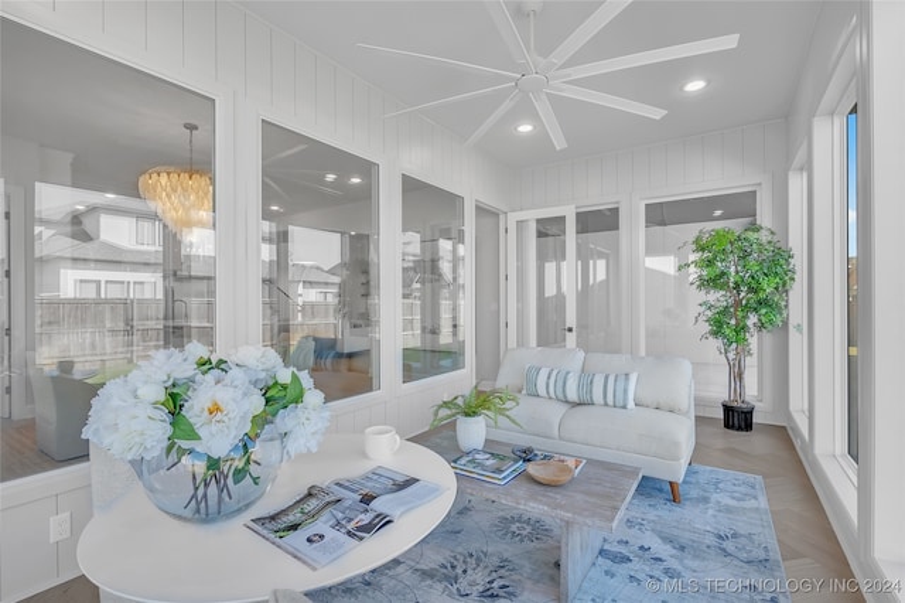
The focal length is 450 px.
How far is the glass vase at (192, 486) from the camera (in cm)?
103.5
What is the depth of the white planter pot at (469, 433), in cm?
237.1
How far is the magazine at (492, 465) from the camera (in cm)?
219.5
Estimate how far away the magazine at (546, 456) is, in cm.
227.0
